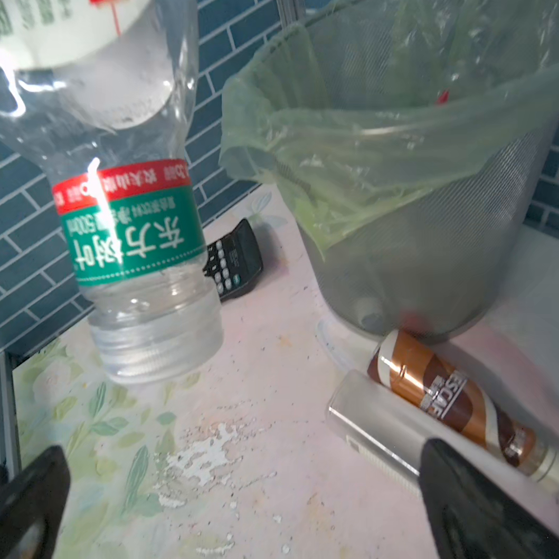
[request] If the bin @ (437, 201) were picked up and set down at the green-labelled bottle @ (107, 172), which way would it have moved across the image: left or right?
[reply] Left.
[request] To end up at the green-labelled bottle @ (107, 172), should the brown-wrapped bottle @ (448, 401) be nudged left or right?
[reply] Left.
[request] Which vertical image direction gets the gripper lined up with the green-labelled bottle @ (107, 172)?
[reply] Up.
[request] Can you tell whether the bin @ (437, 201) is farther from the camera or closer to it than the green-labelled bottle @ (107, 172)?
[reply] Farther.
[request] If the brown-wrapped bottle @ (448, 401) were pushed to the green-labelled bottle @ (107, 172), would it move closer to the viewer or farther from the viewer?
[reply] Closer.
